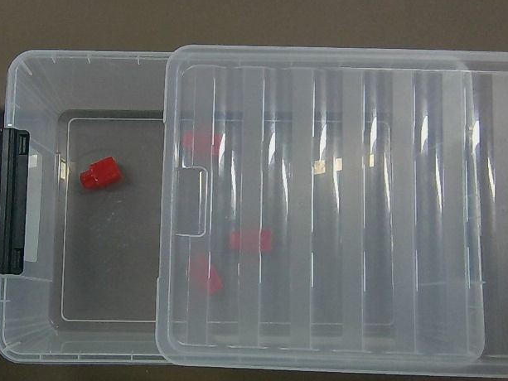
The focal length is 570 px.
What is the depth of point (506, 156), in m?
0.680
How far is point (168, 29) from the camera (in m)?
0.891
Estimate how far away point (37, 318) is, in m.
0.839
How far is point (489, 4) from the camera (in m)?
0.891
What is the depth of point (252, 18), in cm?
89.2
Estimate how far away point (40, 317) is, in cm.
83.8
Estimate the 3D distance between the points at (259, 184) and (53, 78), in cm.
39.1
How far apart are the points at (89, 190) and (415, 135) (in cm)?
45.7
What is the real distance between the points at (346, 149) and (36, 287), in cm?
48.3
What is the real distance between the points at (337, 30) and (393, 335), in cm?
48.6
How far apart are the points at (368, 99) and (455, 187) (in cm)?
14.8
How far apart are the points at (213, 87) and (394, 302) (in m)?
0.335
